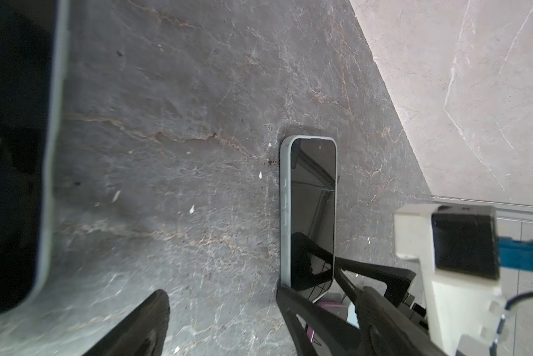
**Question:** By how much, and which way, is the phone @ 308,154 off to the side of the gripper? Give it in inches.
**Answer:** 1.6 inches right

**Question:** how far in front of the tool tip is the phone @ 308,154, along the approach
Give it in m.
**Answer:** 0.117 meters

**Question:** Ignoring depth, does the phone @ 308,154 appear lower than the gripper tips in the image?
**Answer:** no

